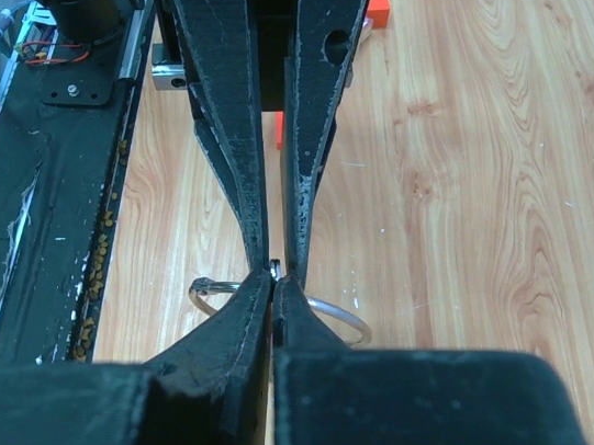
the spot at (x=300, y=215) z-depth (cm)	15
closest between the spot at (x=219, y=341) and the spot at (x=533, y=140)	spot at (x=219, y=341)
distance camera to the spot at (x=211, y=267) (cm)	40
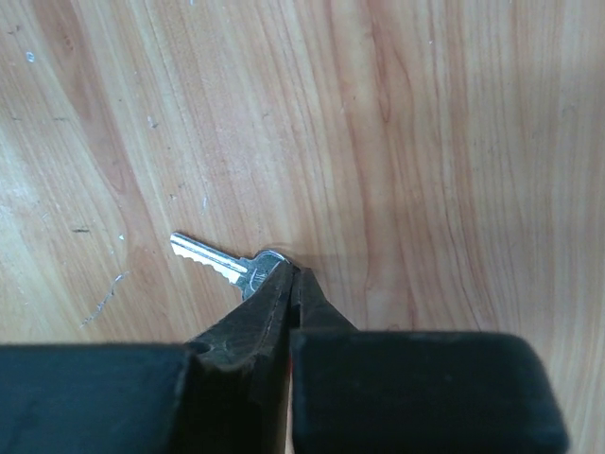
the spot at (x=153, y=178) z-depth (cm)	15
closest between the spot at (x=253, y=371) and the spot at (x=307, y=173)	spot at (x=253, y=371)
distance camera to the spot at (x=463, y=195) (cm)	13
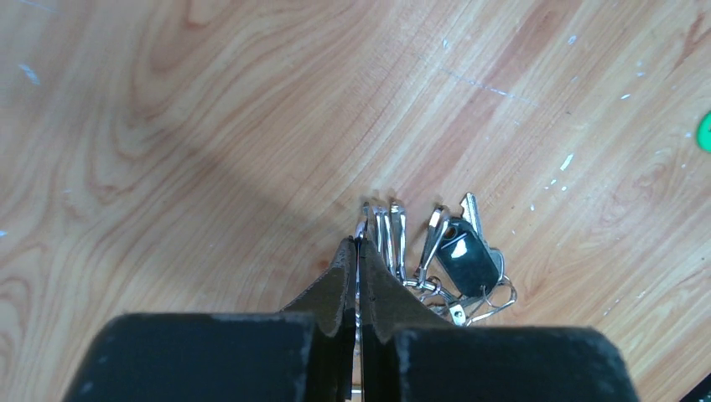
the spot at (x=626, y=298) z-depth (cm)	21
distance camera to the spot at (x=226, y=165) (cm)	15
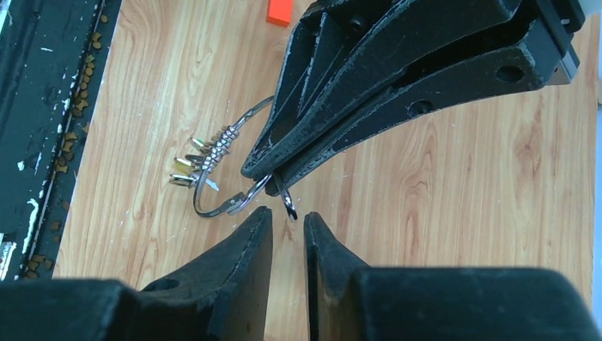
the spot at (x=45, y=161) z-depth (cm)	32
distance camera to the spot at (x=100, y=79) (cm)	34
